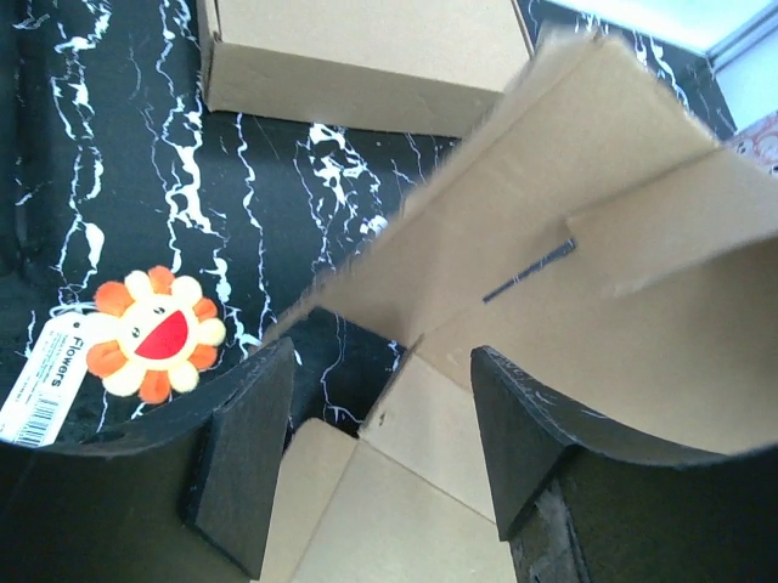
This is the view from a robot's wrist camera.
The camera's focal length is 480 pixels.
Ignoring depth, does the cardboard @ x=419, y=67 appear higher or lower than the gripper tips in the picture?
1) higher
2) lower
1
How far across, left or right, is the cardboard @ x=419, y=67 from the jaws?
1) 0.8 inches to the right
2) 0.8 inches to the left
1
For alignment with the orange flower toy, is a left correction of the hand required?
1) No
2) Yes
2
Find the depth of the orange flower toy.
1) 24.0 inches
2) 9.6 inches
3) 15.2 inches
2
